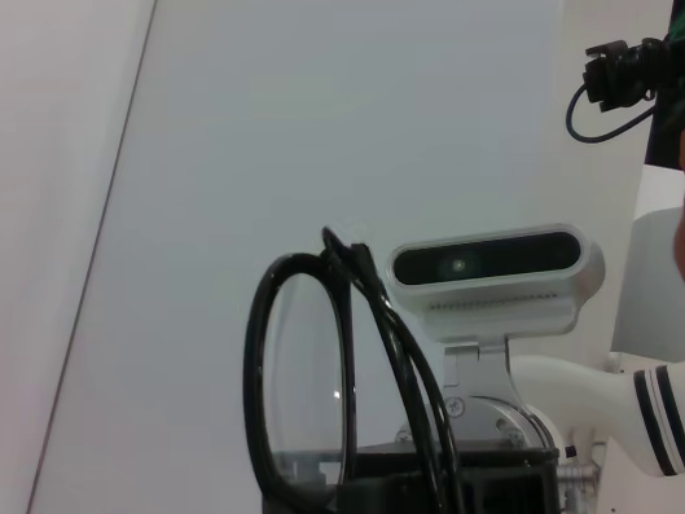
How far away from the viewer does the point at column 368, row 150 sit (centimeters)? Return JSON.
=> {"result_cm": 73.0}
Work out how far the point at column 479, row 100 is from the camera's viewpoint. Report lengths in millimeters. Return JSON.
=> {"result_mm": 738}
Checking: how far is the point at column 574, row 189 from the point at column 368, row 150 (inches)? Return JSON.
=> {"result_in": 48.9}
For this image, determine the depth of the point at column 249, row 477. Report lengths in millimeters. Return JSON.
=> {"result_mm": 699}
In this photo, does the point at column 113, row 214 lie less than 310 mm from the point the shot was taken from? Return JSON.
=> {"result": false}
